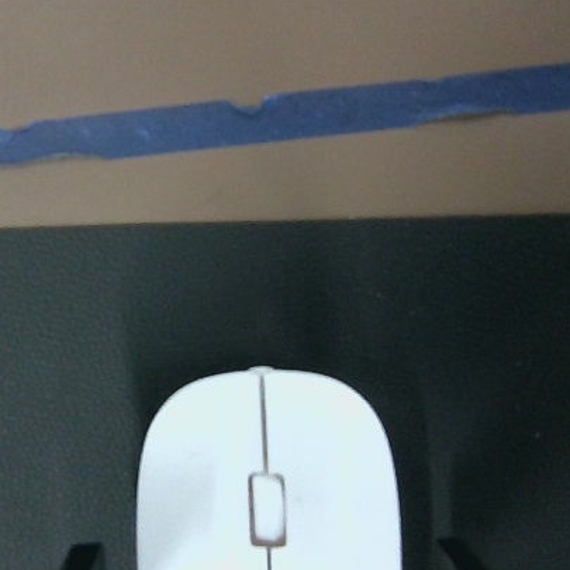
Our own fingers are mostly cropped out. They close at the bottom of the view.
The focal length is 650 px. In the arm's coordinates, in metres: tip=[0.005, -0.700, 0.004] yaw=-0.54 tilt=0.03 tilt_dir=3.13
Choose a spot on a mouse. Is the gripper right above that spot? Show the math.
Mouse: pixel (268, 524)
Going straight down, the gripper lands at: (264, 566)
Gap right in the picture: about 0.000 m
Gap up in the picture: about 0.019 m
Picture right, in the arm's axes = (cos(yaw), sin(yaw)) = (cos(-0.54), sin(-0.54)) = (0.858, -0.514)
Picture up, in the arm's axes = (-sin(yaw), cos(yaw)) = (0.514, 0.858)
Move = gap right * picture right + gap up * picture up = 0.000 * (0.858, -0.514) + 0.019 * (0.514, 0.858) = (0.010, 0.016) m
New position = tip + move = (0.005, -0.700) + (0.010, 0.016) = (0.015, -0.684) m
Distance to move = sqrt(0.010^2 + 0.016^2) = 0.019 m
Lined up (within 0.02 m)? 0.019 < 0.02, so yes
